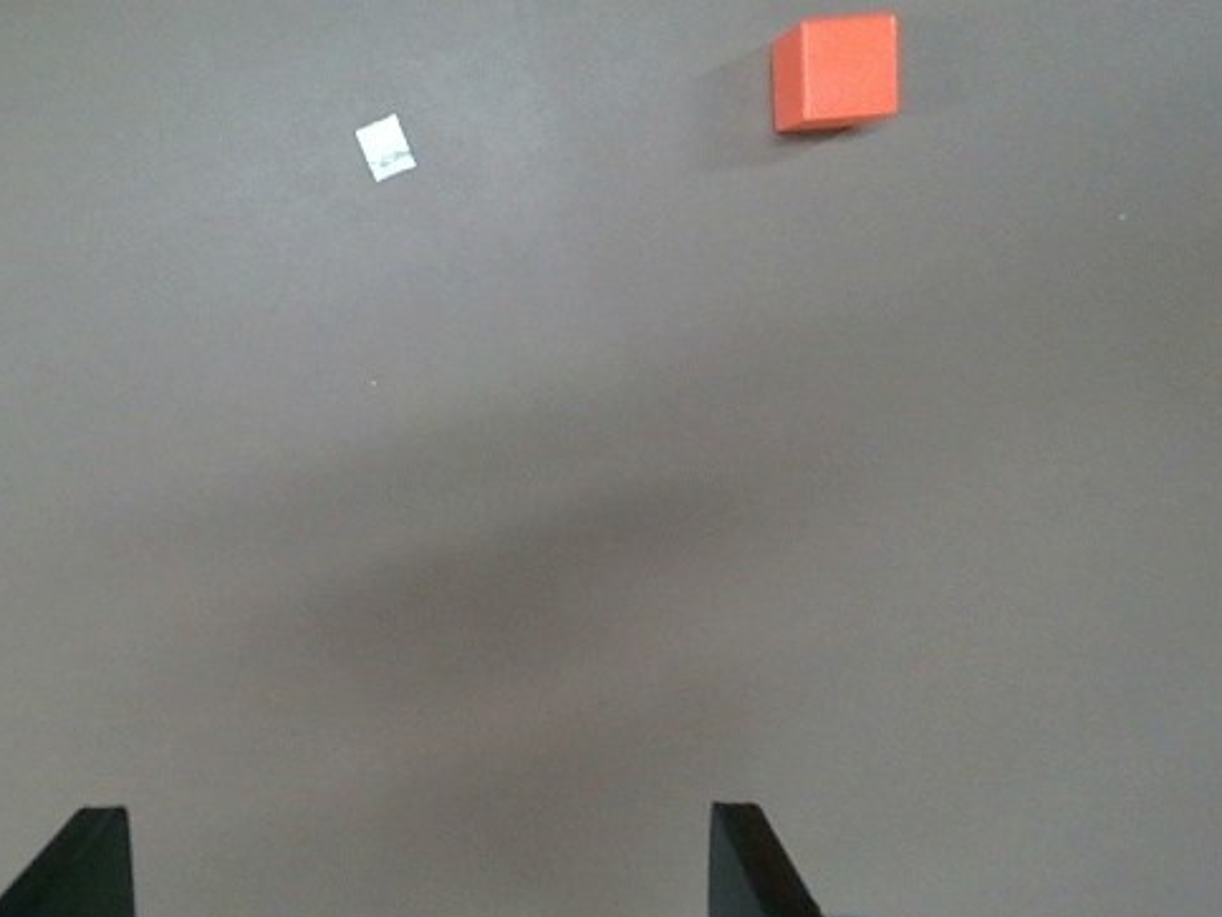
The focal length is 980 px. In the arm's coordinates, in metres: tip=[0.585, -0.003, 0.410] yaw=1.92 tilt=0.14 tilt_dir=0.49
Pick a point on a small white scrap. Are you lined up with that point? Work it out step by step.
Small white scrap: pixel (387, 147)
Going straight down, the gripper lands at: (453, 400)
Gap right in the picture ≈ -0.033 m
Gap up in the picture ≈ 0.142 m
Picture right, in the arm's axes = (cos(yaw), sin(yaw)) = (cos(1.92), sin(1.92)) = (-0.342, 0.940)
Picture up, in the arm's axes = (-sin(yaw), cos(yaw)) = (-0.940, -0.342)
Move = gap right · picture right + gap up · picture up = -0.033 · (-0.342, 0.940) + 0.142 · (-0.940, -0.342) = (-0.122, -0.080) m
Target = tip + move = (0.585, -0.003) + (-0.122, -0.080) = (0.463, -0.083) m
Distance to move = √((-0.122)² + (-0.080)²) = 0.146 m
Lined up (within 0.02 m)? 0.146 ≥ 0.02, so no
